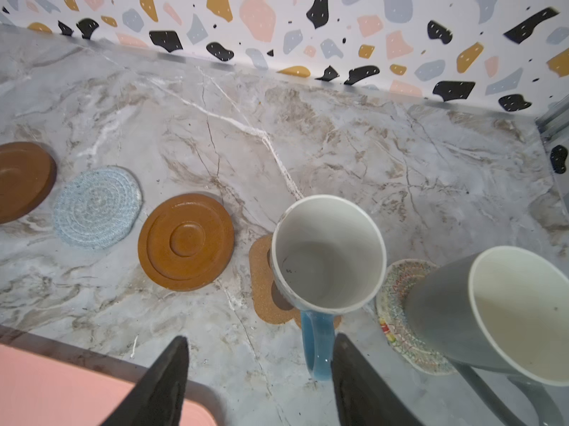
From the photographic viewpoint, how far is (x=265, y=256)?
273 mm

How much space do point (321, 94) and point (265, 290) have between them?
0.993 ft

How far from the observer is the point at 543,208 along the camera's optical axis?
0.352 m

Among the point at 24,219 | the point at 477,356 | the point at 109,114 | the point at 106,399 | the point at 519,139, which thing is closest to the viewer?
the point at 477,356

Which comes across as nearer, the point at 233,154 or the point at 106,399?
the point at 106,399

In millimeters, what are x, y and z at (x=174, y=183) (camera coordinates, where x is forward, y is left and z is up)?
(302, 147, 37)

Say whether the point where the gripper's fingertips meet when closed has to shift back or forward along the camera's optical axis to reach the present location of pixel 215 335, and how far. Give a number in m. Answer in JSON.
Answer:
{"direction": "forward", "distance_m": 0.147}

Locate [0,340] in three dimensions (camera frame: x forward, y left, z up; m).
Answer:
(0.213, 0.286, -0.121)

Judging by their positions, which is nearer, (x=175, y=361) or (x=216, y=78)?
(x=175, y=361)

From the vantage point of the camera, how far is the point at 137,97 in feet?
1.157

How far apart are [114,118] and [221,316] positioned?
1.020 ft

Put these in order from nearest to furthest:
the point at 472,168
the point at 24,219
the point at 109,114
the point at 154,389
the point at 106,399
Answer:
1. the point at 154,389
2. the point at 106,399
3. the point at 24,219
4. the point at 109,114
5. the point at 472,168

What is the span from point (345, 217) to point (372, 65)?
32.1 centimetres

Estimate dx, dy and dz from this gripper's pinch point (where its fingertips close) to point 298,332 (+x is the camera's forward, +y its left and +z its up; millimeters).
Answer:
(159, -24, -67)

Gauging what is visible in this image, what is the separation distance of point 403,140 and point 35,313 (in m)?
0.500

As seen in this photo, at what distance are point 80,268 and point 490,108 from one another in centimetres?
64.7

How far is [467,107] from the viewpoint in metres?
0.428

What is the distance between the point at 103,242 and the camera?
0.255 metres

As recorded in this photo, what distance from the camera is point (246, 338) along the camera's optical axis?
244 mm

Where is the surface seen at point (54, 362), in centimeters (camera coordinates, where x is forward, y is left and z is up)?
(20.7, 21.9, -13.4)

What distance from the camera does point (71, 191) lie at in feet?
0.902

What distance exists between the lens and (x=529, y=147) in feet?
1.291

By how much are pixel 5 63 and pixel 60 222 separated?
1.081 ft

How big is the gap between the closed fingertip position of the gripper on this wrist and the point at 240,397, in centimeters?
17.6

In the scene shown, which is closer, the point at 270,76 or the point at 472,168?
the point at 472,168

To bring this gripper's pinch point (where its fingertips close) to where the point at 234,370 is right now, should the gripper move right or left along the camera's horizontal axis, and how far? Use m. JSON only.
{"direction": "left", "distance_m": 0.039}

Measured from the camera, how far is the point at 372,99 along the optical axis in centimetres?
40.1
